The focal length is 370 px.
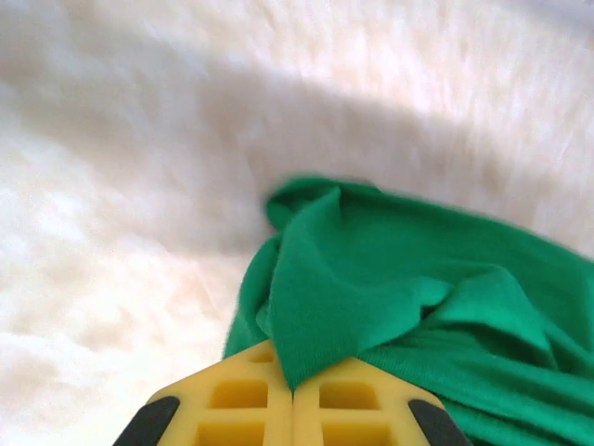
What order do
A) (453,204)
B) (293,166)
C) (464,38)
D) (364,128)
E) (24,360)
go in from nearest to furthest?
(24,360)
(293,166)
(364,128)
(453,204)
(464,38)

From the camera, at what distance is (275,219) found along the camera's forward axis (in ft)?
0.891

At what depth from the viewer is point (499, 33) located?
1.345ft

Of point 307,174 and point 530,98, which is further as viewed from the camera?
point 530,98

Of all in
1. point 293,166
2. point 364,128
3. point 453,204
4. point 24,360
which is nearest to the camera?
point 24,360

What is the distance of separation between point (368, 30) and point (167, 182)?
0.768ft

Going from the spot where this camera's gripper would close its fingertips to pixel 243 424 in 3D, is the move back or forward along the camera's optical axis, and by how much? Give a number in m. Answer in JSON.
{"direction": "back", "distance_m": 0.035}

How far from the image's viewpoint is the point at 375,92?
1.081 ft

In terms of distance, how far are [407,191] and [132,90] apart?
9.36 inches

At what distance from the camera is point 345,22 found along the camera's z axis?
32.6cm

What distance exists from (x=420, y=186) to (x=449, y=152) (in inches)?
2.10

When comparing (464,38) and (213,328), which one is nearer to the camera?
(213,328)

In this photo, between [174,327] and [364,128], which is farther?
[364,128]

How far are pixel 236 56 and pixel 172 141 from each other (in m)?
0.087

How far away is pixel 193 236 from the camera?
252 mm

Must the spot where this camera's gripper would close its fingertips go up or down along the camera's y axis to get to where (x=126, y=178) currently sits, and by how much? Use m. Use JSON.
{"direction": "up", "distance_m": 0.065}

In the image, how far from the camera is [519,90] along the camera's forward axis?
0.411 meters

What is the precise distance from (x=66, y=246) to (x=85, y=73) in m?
0.114

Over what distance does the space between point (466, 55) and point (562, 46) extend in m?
0.178

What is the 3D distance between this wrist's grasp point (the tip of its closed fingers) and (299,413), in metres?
0.034

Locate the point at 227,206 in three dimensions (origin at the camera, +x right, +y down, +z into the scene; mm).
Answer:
(-45, -14, 264)

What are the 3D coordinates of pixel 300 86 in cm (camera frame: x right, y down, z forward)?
(0.8, -11.4, 30.0)

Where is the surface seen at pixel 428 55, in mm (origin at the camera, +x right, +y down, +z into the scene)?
(137, -170, 362)

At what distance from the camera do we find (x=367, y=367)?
0.249ft

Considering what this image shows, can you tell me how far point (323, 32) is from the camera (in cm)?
31.6

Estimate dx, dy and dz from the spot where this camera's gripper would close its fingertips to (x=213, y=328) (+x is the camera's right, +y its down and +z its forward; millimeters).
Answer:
(-54, 36, 156)

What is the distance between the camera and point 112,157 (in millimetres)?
238
